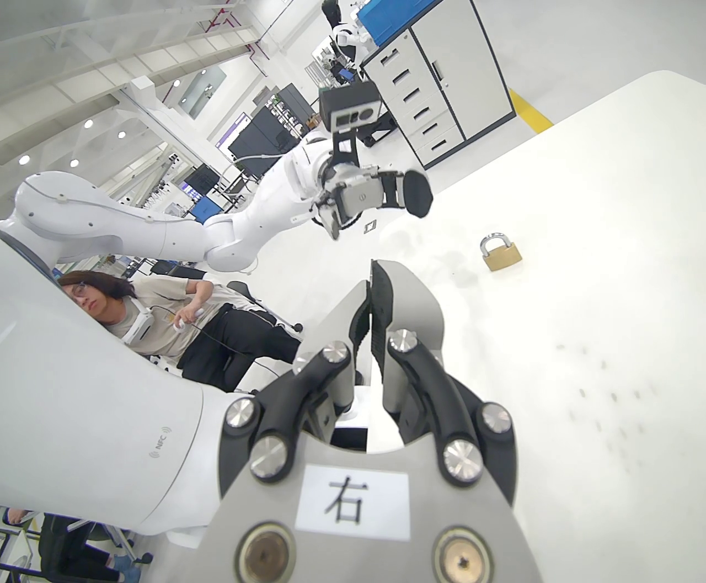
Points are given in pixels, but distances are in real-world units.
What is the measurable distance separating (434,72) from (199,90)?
225.57 inches

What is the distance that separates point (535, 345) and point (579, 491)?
13.4cm

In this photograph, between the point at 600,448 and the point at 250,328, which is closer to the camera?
the point at 600,448

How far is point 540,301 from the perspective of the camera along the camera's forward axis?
311 mm

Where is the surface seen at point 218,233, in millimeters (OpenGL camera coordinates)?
(-299, 105, -573)

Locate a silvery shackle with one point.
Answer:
(493, 236)

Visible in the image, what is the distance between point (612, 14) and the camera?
1.851m

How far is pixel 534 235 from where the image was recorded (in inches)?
14.46

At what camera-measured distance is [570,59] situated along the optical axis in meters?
1.893

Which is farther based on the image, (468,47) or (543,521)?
(468,47)

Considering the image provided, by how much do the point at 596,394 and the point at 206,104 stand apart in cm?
719.9

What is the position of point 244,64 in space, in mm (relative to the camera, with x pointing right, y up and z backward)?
(-2292, 4521, -5248)

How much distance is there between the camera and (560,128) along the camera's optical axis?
452 mm

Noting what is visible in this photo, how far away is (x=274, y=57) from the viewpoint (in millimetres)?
5301

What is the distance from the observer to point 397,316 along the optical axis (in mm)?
97

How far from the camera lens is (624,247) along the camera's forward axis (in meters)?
0.279

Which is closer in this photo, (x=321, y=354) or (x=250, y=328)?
(x=321, y=354)

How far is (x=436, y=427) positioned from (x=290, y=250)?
10.056 ft
